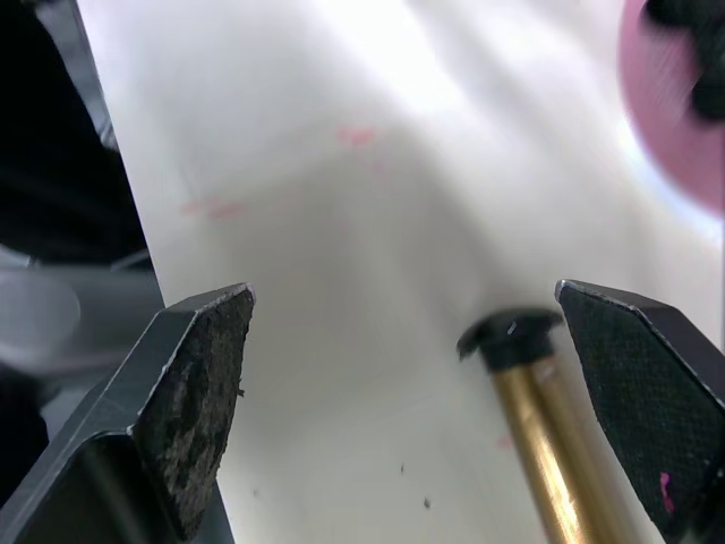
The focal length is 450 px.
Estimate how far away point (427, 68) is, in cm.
25.7
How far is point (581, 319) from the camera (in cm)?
9.4
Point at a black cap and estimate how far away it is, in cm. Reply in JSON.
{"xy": [510, 339], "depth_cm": 20.0}
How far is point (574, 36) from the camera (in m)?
0.25
